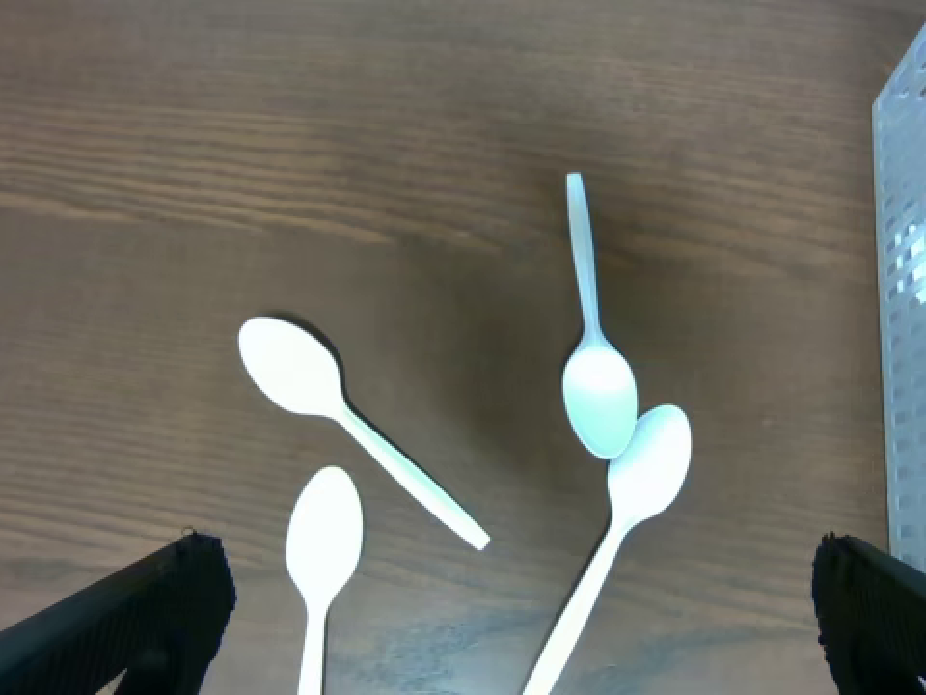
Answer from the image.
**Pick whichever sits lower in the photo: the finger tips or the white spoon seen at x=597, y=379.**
The finger tips.

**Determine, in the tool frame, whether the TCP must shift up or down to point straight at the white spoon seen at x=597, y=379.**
Down.

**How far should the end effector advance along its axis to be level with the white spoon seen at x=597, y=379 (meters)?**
0.209 m.

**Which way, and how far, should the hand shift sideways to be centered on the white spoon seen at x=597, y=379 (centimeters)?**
Right by 4.2 cm.

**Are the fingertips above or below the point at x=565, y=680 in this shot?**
Above.

